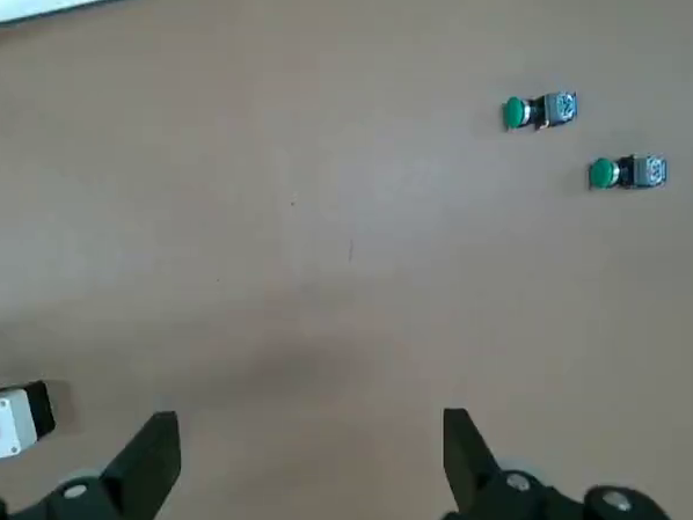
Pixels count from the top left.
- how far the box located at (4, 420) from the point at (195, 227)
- 0.323 m.
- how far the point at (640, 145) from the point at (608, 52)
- 0.123 m.
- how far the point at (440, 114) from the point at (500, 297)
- 0.247 m.
